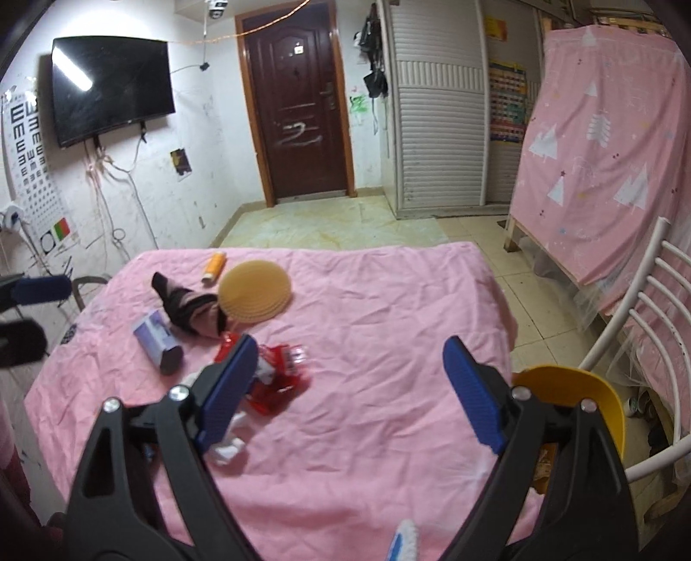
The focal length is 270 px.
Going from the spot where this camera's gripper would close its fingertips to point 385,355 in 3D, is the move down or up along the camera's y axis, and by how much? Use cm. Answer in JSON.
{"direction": "down", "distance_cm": 3.0}

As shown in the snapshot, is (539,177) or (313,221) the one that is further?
(313,221)

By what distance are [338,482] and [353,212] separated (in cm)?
222.1

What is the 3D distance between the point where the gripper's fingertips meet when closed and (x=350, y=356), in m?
0.083

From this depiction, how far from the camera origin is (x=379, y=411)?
16.5 cm

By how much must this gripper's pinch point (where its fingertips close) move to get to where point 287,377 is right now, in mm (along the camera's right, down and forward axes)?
(-47, 42, 53)

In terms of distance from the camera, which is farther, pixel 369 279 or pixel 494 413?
pixel 369 279

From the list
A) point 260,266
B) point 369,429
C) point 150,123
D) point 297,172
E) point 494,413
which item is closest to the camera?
point 494,413

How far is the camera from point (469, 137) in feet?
5.433

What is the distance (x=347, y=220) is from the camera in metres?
2.141

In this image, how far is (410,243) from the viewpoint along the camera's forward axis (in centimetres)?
176.3

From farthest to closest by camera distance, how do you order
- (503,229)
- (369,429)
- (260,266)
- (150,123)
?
(503,229) → (150,123) → (260,266) → (369,429)

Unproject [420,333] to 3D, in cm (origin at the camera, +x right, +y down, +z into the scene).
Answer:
(5.9, 5.1, 21.3)

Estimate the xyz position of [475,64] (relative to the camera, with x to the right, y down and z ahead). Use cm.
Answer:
(89.8, -148.7, 131.0)

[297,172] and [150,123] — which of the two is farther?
[297,172]

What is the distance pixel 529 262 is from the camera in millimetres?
1425

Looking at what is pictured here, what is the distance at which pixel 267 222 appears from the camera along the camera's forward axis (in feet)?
7.513

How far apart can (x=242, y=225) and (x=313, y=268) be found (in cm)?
225.7

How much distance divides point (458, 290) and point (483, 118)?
1974 millimetres

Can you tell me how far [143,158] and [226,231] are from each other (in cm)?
113.8

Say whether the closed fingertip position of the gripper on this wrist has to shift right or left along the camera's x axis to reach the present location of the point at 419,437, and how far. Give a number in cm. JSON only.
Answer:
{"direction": "right", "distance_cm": 4.4}

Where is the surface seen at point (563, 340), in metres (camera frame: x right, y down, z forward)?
(1.040, 0.334, 0.955)

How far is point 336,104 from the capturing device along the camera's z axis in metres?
2.051

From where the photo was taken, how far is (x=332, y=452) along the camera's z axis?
5.60 inches

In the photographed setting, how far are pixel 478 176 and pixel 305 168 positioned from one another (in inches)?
62.03

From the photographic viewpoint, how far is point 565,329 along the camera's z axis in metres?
1.003

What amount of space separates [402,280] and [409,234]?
166.5 centimetres
